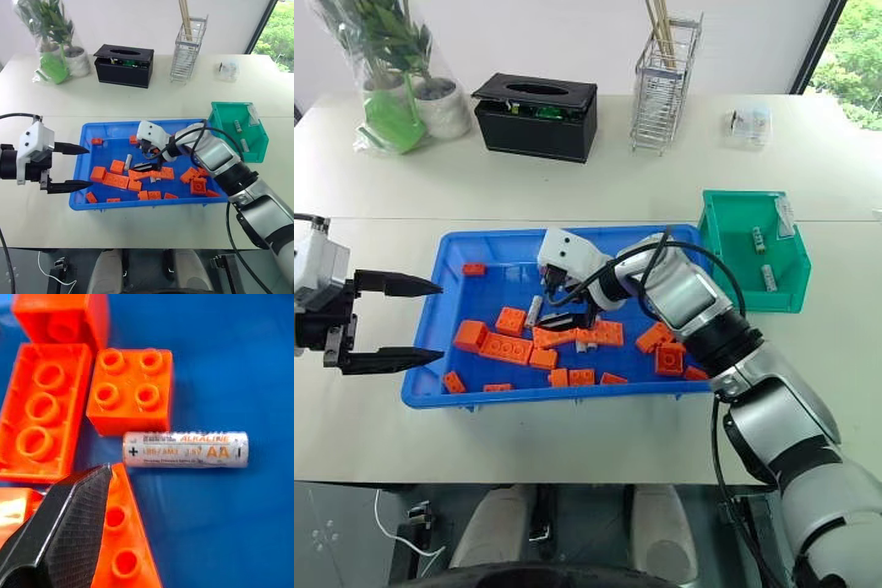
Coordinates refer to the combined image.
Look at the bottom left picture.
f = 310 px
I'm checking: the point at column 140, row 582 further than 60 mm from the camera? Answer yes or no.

yes

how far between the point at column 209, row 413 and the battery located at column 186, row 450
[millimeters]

26 mm

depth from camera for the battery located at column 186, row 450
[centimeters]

11.9 cm

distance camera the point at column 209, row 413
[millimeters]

136 mm

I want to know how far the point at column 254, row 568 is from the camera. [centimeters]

10.8 cm

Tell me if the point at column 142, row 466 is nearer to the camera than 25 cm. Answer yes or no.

yes

